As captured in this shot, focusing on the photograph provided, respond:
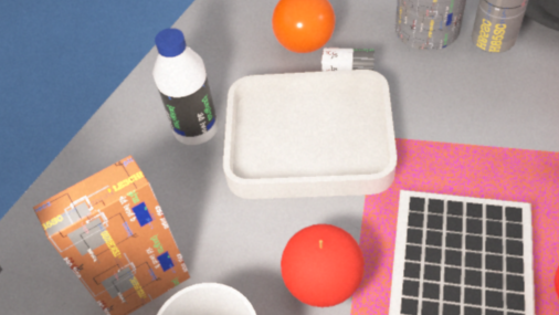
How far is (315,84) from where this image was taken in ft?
2.547

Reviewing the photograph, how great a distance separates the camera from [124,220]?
0.529 meters

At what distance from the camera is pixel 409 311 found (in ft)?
1.958

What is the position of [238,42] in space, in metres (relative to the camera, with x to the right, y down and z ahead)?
(-0.054, -0.150, 0.851)

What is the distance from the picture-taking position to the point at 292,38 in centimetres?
78.5

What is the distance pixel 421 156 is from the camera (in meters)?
0.720

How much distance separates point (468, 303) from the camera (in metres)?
0.598

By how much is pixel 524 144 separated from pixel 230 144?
12.75 inches

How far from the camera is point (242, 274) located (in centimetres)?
65.1

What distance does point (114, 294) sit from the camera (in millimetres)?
596

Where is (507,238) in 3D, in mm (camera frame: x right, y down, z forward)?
(224, 79, 637)

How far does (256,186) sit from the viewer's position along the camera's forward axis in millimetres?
684

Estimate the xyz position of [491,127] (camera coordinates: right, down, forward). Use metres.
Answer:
(0.238, -0.033, 0.736)
